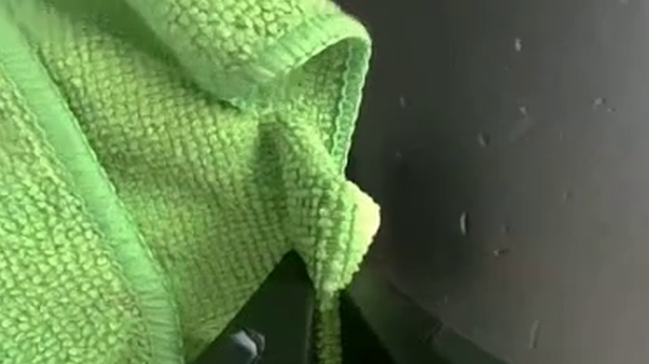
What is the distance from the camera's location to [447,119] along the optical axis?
12.5 cm

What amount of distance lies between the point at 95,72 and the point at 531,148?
0.305ft

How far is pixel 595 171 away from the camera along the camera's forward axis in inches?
5.22

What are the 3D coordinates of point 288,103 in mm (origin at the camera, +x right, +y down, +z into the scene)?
(-7, -15, 106)

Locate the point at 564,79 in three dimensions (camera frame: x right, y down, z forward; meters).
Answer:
(0.052, -0.023, 0.130)

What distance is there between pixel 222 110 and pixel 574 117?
3.10 inches

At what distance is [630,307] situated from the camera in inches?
5.41

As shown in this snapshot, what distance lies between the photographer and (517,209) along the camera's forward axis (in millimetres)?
130

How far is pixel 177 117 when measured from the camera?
0.340 feet

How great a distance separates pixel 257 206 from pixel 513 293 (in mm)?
64

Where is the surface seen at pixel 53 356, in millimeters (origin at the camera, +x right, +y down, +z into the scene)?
(-51, 33, 102)

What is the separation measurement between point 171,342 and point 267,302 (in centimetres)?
3.8

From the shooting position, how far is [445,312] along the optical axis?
0.130m

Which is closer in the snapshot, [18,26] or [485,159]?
[18,26]

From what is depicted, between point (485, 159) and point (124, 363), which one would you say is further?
point (485, 159)

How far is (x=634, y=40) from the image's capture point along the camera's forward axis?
0.132m

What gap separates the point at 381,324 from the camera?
0.246 ft

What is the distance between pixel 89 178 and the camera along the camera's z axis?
104 millimetres

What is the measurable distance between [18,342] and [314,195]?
6.2 centimetres

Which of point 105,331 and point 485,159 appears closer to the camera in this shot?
point 105,331

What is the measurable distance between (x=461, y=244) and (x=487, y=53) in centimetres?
4.2
